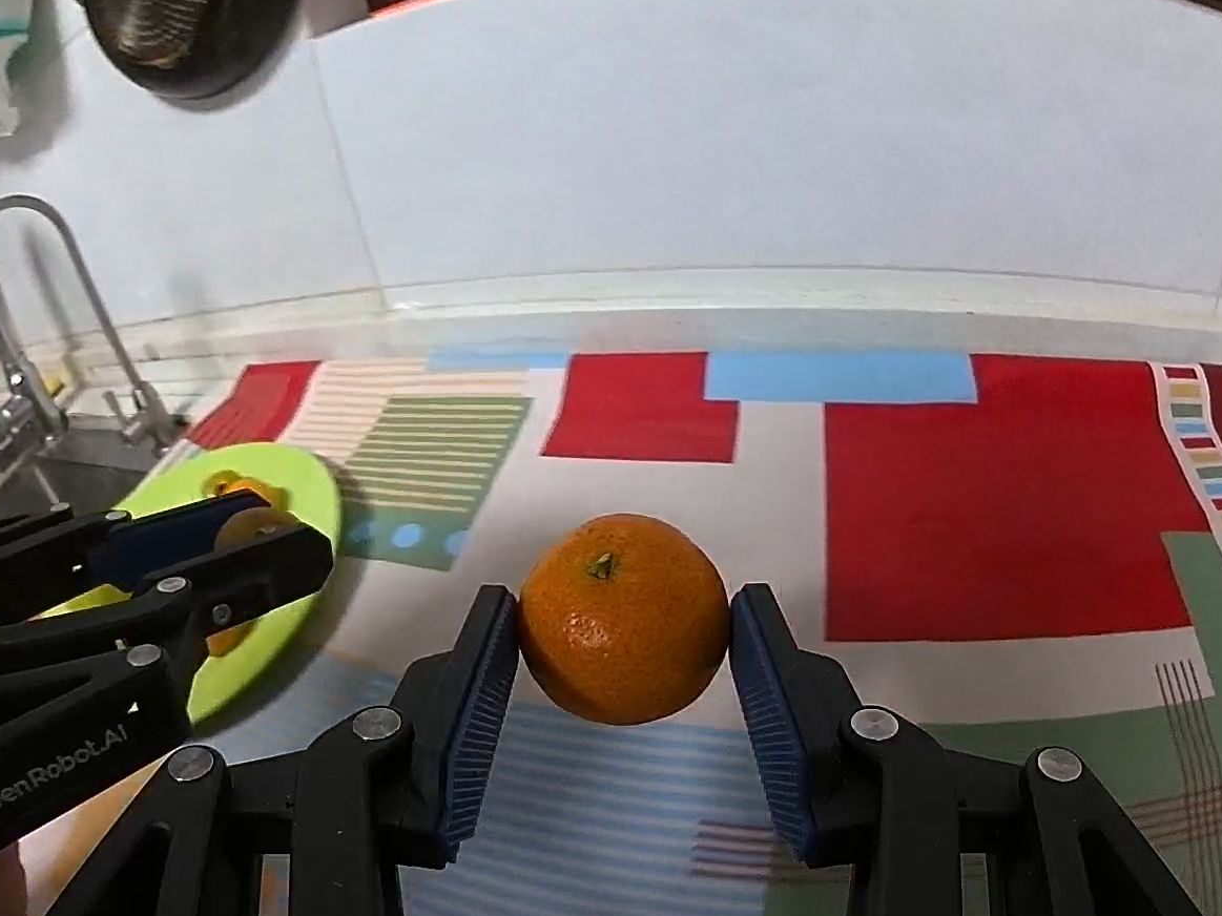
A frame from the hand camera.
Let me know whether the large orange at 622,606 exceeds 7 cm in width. No.
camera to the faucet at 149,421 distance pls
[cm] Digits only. 44.2
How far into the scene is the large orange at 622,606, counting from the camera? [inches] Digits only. 4.2
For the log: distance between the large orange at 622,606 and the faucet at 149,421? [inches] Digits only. 20.6
